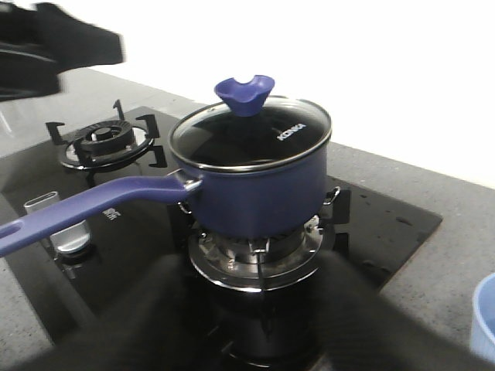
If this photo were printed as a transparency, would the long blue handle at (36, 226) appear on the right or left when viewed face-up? Left
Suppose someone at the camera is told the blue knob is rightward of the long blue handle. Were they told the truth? Yes
